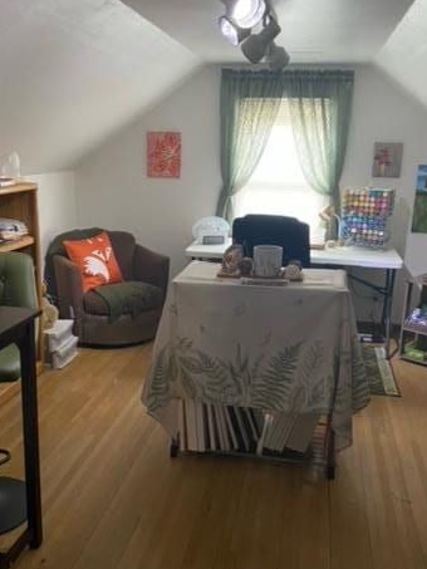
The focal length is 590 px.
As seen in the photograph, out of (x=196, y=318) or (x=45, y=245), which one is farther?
(x=45, y=245)

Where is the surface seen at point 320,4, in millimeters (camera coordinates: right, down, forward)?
(518, -1351, 2934)

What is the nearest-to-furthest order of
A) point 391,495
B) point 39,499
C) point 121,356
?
point 39,499
point 391,495
point 121,356

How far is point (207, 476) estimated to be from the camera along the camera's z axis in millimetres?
2781

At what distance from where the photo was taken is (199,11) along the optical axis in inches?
123

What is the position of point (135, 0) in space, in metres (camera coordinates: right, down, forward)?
(-0.37, -1.34, 2.86)

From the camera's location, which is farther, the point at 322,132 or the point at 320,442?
the point at 322,132

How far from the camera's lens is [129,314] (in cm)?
450

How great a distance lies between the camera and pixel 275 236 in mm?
3530

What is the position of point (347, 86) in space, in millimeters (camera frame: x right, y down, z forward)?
(1070, -1587, 4846)

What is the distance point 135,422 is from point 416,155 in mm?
3189

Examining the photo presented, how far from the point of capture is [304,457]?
2934 mm

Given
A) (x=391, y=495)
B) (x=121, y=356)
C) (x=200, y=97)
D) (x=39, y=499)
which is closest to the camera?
(x=39, y=499)

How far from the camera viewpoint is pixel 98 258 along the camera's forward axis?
15.4 ft

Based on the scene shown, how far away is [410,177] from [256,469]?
3.05m

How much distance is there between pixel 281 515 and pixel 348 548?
0.31 m

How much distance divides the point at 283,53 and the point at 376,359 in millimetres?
2265

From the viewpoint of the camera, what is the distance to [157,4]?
2.94 metres

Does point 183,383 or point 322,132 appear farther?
point 322,132

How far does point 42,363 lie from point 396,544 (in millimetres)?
2573

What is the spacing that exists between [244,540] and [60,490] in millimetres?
857

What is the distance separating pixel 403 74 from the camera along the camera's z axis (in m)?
4.32

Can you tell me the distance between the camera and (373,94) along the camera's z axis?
488 centimetres
